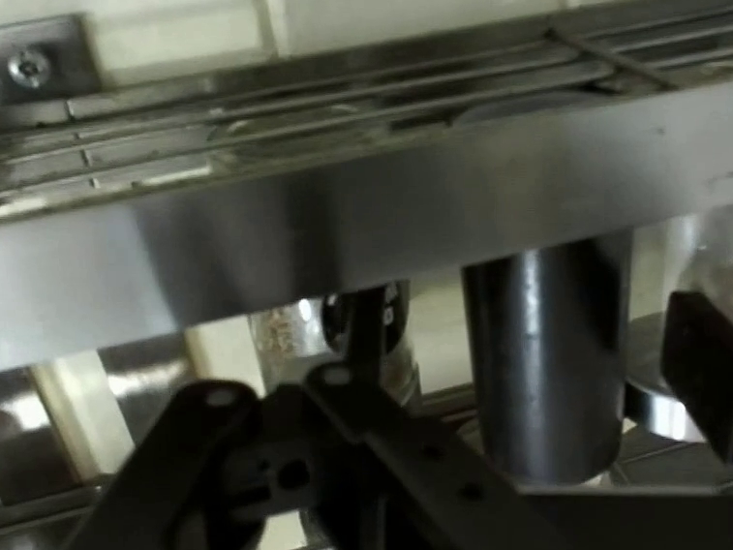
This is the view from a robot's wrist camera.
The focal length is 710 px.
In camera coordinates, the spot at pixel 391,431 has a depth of 3.9 inches.
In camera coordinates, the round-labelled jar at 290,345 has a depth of 6.8 inches.
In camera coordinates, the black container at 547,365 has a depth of 6.2 inches.
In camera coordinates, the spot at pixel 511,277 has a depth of 5.8 inches.
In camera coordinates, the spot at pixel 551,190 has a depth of 4.8 inches.
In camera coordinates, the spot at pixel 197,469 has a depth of 3.9 inches.
